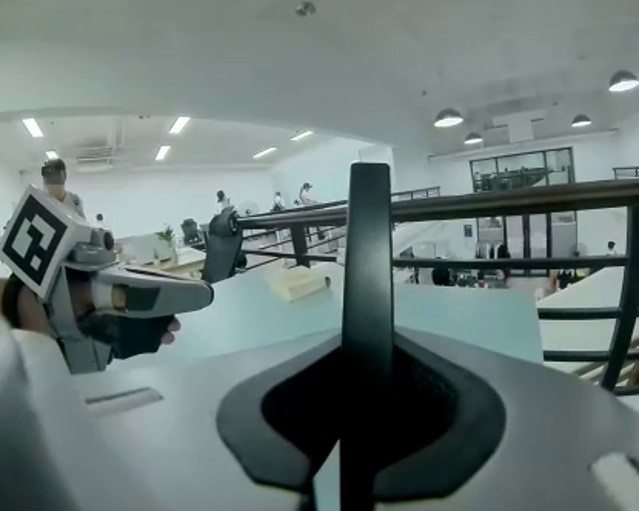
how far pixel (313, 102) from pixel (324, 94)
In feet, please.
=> 0.7 ft.
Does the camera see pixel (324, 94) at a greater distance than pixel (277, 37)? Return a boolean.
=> True
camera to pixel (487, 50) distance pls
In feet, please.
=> 7.2 ft.
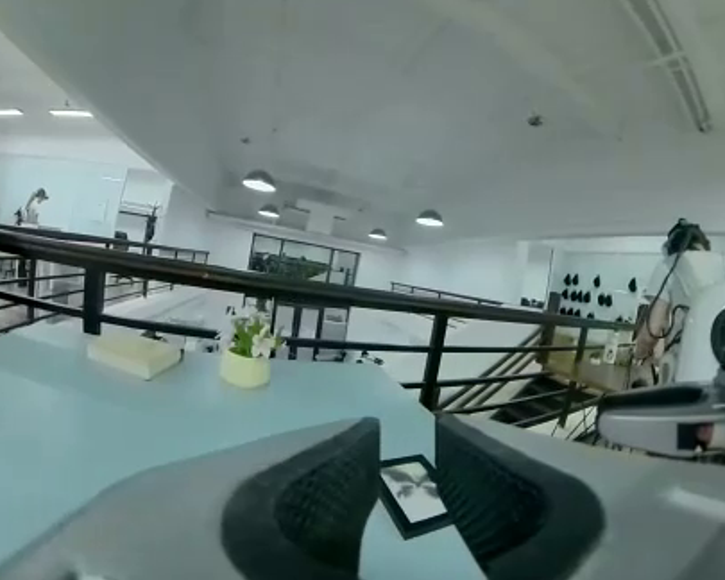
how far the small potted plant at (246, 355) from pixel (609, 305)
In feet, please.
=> 20.0 ft.
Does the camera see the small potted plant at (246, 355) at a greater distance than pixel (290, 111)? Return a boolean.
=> False
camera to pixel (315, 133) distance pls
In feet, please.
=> 13.8 ft.
